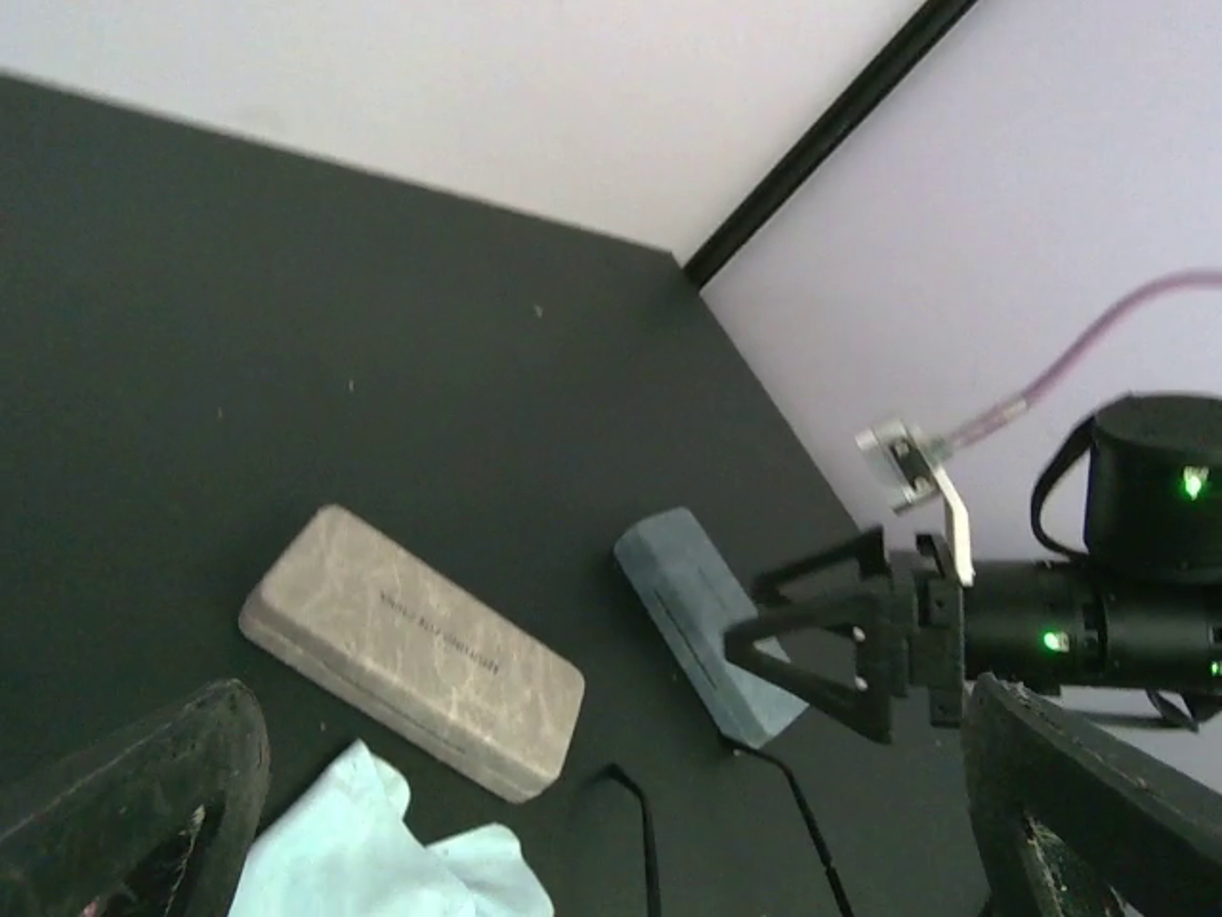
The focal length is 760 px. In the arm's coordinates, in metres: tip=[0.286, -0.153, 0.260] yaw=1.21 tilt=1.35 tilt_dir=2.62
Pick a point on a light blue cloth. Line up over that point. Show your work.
Light blue cloth: at (340, 854)
Going straight down, the gripper lands: below the picture
Error right in the picture ≈ 0.044 m
Error up in the picture ≈ 0.069 m
Picture right, in the arm's axes = (cos(yaw), sin(yaw)) = (cos(1.21), sin(1.21)) = (0.353, 0.936)
Picture up, in the arm's axes = (-sin(yaw), cos(yaw)) = (-0.936, 0.353)
Move = error right · picture right + error up · picture up = 0.044 · (0.353, 0.936) + 0.069 · (-0.936, 0.353) = (-0.049, 0.066) m
Target = tip + move = (0.286, -0.153) + (-0.049, 0.066) = (0.237, -0.087) m
Distance to move = √((-0.049)² + 0.066²) = 0.082 m
Lined up already (within 0.02 m)? 0.082 ≥ 0.02, so no
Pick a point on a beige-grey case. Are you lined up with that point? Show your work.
Beige-grey case: at (350, 610)
Going straight down, the gripper lands: below the picture
Error right in the picture ≈ 0.009 m
Error up in the picture ≈ 0.153 m
Picture right, in the arm's axes = (cos(yaw), sin(yaw)) = (cos(1.21), sin(1.21)) = (0.353, 0.936)
Picture up, in the arm's axes = (-sin(yaw), cos(yaw)) = (-0.936, 0.353)
Move = error right · picture right + error up · picture up = 0.009 · (0.353, 0.936) + 0.153 · (-0.936, 0.353) = (-0.140, 0.062) m
Target = tip + move = (0.286, -0.153) + (-0.140, 0.062) = (0.146, -0.091) m
Distance to move = √((-0.140)² + 0.062²) = 0.153 m
Lined up (within 0.02 m)? 0.153 ≥ 0.02, so no
